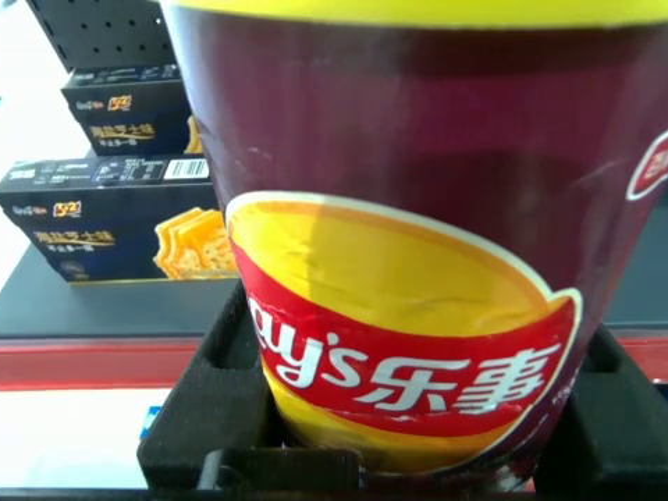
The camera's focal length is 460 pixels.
Work out how much farther pixel (93, 324) lies from the camera than pixel (386, 244) does.
(1) 31.7 cm
(2) 59.9 cm
1
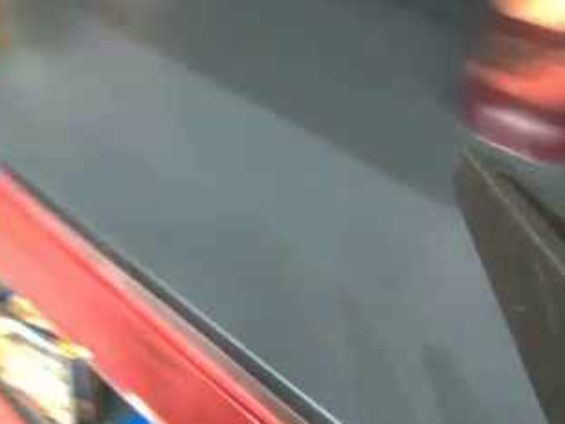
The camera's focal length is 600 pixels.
Work out how much farther pixel (252, 109) lies from the camera than pixel (455, 316) does.
(1) 26.7 cm
(2) 7.8 cm
(3) 14.4 cm
2
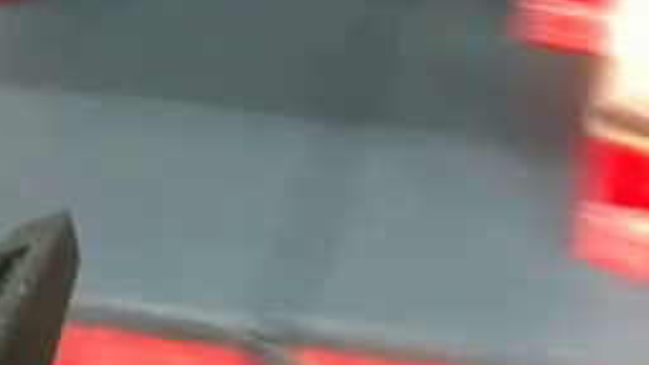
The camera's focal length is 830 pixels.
Work out how much farther pixel (485, 166) lies from the camera than pixel (107, 335) does.
(1) 1.6 cm
(2) 6.2 cm
(3) 4.0 cm
(4) 2.6 cm
2
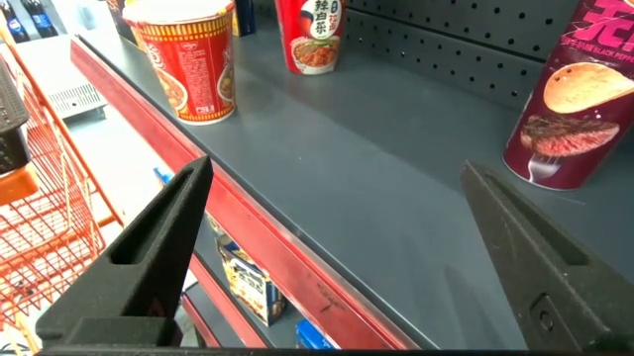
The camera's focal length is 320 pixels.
Work out how much farther pixel (619, 35) lies from the camera than pixel (517, 229) does.
(1) 7.0 cm
(2) 12.3 cm
2
